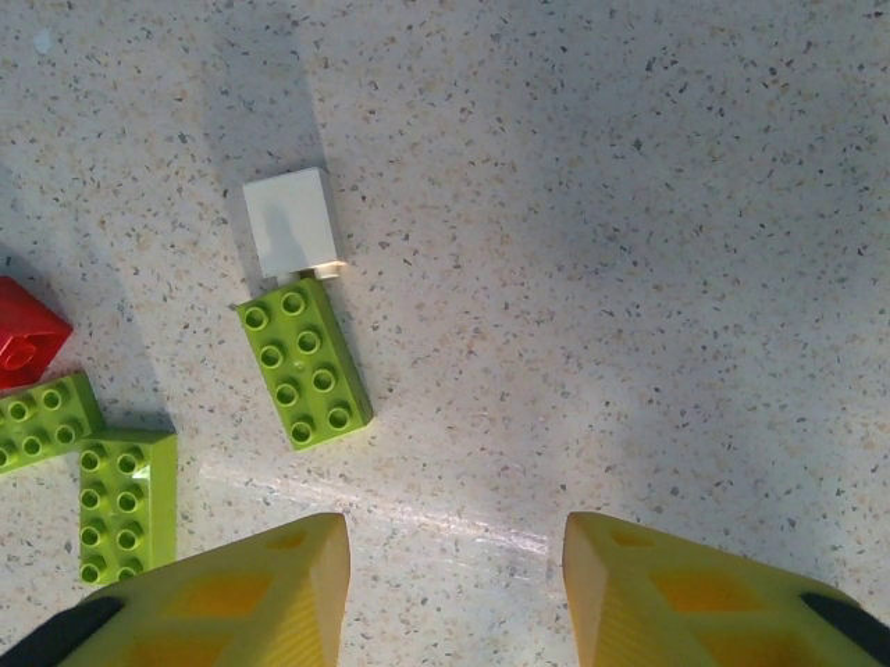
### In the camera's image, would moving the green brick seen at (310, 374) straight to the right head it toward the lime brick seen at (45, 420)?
no

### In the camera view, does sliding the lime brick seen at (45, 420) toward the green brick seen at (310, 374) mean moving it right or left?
right

